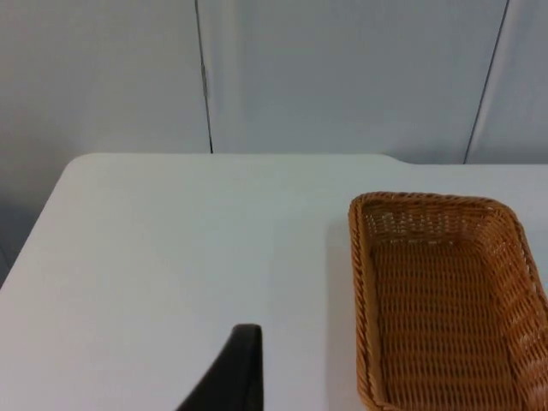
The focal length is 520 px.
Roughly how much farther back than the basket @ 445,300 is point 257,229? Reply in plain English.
By about 4 inches.
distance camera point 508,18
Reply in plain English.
Around 27 inches.
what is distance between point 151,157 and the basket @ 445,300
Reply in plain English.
Looks like 19 inches.
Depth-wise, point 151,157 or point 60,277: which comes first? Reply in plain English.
Looks like point 60,277.
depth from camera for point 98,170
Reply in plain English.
I'd estimate 31 inches.
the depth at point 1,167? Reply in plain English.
About 32 inches.
